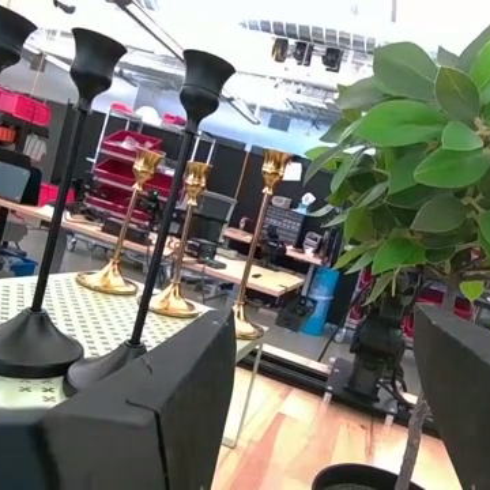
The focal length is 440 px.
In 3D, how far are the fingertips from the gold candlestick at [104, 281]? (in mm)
420 mm
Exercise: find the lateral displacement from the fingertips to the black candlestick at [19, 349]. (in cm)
16.6 cm to the left
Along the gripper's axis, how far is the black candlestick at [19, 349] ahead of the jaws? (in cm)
12.1 cm
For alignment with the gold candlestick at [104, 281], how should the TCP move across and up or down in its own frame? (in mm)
210 mm to the left; 139 mm down
